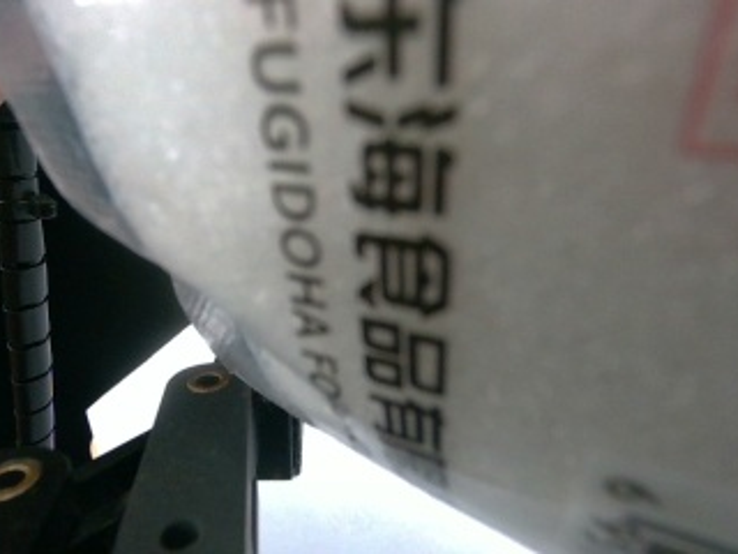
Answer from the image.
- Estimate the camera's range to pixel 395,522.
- 9.1 inches, roughly.
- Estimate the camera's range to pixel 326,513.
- 9.8 inches, roughly.
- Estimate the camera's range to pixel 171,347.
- 16.1 inches, roughly.
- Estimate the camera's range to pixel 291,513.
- 10.1 inches, roughly.
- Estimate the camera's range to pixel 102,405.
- 15.6 inches, roughly.
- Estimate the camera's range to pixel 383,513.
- 9.4 inches, roughly.
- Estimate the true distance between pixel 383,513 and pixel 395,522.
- Roughly 0.3 inches in a straight line.
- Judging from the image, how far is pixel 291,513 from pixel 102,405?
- I get 8.9 inches.
